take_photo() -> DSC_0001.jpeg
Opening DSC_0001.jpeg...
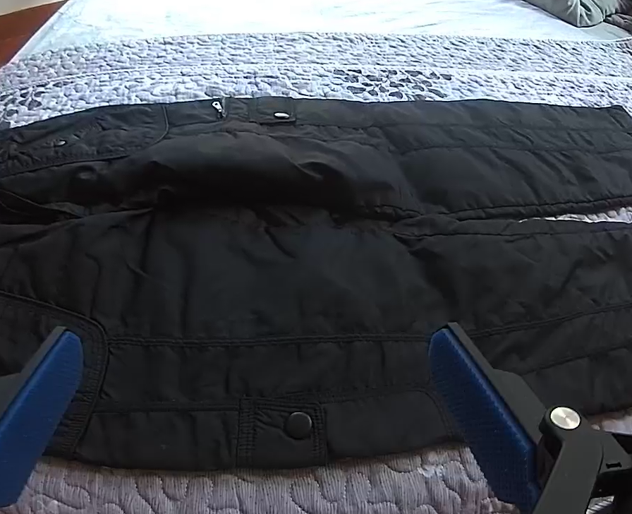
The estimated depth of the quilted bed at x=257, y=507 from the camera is twenty-four centimetres.
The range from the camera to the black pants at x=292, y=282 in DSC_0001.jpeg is thirty-four centimetres.
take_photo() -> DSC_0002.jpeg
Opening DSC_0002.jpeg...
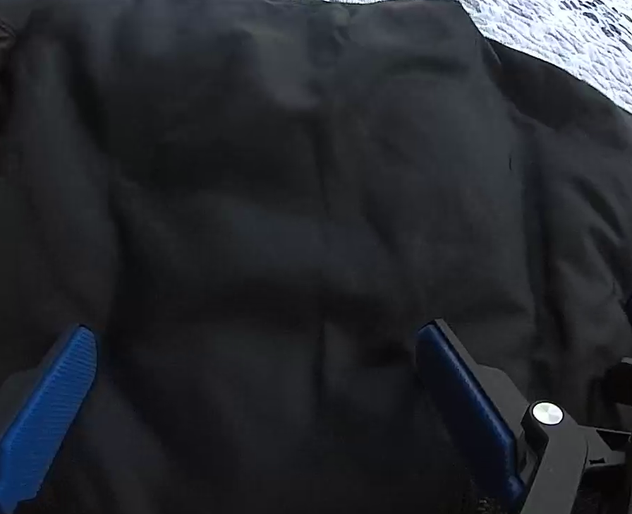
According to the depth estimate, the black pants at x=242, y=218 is thirteen centimetres from the camera.
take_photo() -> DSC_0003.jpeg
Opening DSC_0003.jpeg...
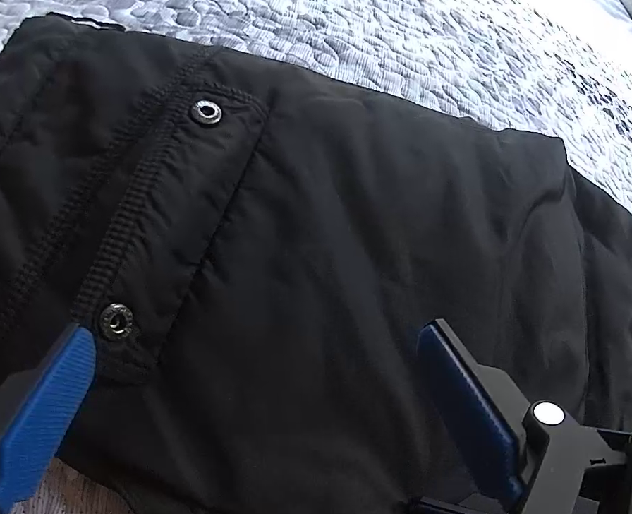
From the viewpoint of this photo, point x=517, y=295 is twenty centimetres away.
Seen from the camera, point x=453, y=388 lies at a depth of nine centimetres.
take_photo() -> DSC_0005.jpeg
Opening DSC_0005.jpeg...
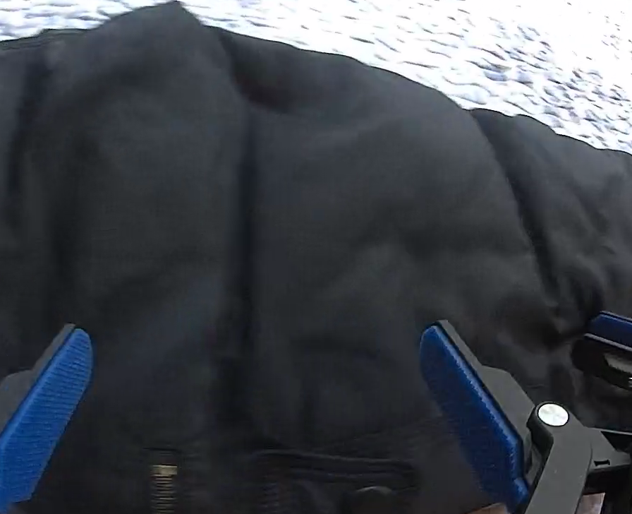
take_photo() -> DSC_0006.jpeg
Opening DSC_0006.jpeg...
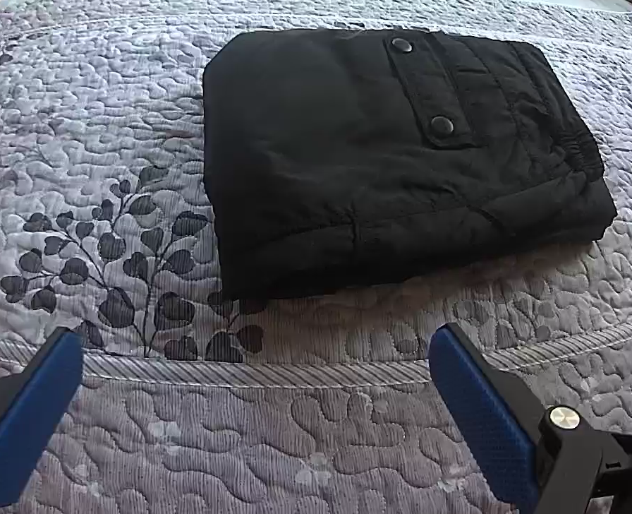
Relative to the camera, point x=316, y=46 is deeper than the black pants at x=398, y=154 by four centimetres.
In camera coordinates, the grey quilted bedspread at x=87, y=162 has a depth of thirty-three centimetres.
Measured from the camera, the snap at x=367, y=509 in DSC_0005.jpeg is fourteen centimetres away.
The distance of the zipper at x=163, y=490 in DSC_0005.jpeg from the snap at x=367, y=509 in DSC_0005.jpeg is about seven centimetres.
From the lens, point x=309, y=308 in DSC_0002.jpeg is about twelve centimetres away.
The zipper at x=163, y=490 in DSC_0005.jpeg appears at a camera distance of twelve centimetres.
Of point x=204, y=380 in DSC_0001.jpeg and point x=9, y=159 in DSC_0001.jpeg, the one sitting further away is point x=9, y=159 in DSC_0001.jpeg.
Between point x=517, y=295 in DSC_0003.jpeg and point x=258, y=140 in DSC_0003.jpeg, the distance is fourteen centimetres.
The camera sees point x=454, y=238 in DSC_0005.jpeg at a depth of eighteen centimetres.
